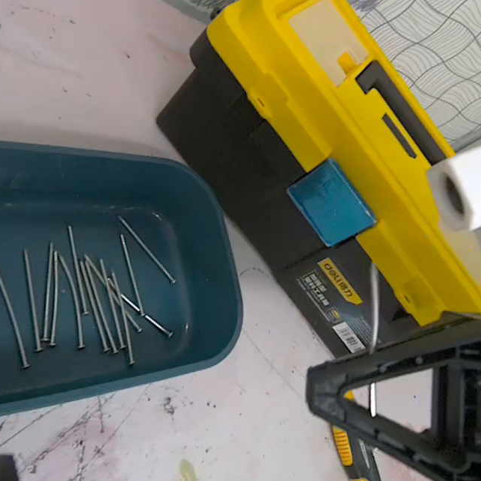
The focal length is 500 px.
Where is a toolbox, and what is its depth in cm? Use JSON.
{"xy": [297, 123], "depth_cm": 41.9}
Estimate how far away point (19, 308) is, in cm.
36.8
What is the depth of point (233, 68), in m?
0.42
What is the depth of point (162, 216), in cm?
47.2
